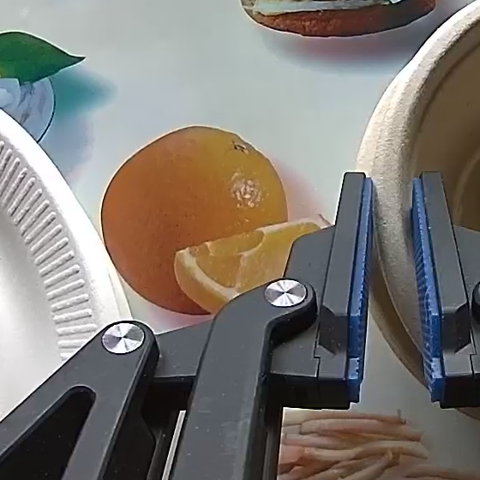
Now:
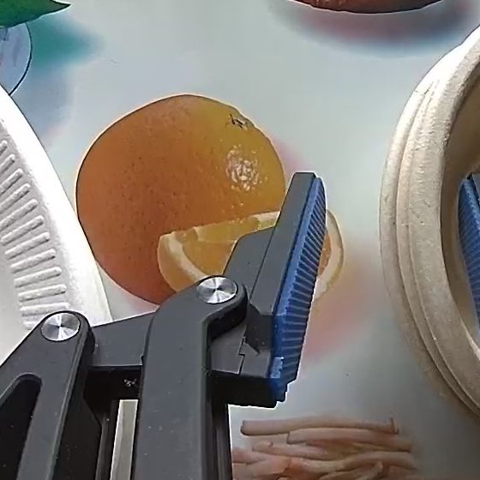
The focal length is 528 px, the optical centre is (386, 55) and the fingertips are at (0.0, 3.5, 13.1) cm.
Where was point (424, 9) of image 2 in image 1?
[410, 25]
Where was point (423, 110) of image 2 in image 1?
[386, 113]
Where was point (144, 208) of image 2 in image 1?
[159, 230]
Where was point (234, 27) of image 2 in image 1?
[231, 62]
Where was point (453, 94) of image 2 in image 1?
[414, 94]
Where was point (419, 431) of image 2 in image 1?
[427, 421]
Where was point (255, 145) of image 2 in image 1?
[256, 166]
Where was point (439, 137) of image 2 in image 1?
[401, 138]
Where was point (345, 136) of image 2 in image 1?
[335, 149]
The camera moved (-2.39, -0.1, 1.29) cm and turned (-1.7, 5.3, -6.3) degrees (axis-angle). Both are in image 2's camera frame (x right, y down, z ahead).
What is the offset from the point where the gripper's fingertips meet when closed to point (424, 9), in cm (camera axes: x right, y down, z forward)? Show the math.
Match in image 1: (410, 25)
Lens distortion: small
Corrected for the turn = (410, 25) rotated by (1.7, -5.3, 6.3) degrees = (365, 9)
Disparity in x = 365 - 424 = -59 px
Pixels from centre = 365 - 386 = -21 px
Depth = (focal length × move right - pixels from centre × move ahead) / disparity = (528 × (-2.39) - (-21) × 1.29) / (-59) = (-1261.92 - (-27.09)) / (-59) = -1234.83 / (-59) = 20.9 cm
Right of the camera = (x - centre x) × depth / focal length = (424 - 386) × 20.9 / 528 = 1.5 cm
Down from the camera = (y - centre y) × depth / focal length = (9 - 55) × 20.9 / 528 = -1.8 cm
Offset = (right, down, depth) - fingertips = (1.5, -1.8, 20.9) - (0.0, 3.5, 13.1) = (1.5, -5.3, 7.8) cm
Between the fingers? no
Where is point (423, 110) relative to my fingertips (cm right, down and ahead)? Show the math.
Match in image 1: (386, 113)
Lens distortion: small
Corrected for the turn = (386, 113) rotated by (1.7, -5.3, 6.3) degrees = (332, 94)
Disparity in x = 332 - 423 = -91 px
Pixels from centre = 332 - 386 = -54 px
Depth = (focal length × move right - pixels from centre × move ahead) / disparity = (528 × (-2.39) - (-54) × 1.29) / (-91) = (-1261.92 - (-69.66)) / (-91) = -1192.26 / (-91) = 13.1 cm
Right of the camera = (x - centre x) × depth / focal length = (423 - 386) × 13.1 / 528 = 0.9 cm
Down from the camera = (y - centre y) × depth / focal length = (110 - 55) × 13.1 / 528 = 1.4 cm
Offset = (right, down, depth) - fingertips = (0.9, 1.4, 13.1) - (0.0, 3.5, 13.1) = (0.9, -2.1, 0.0) cm
Between the fingers? no
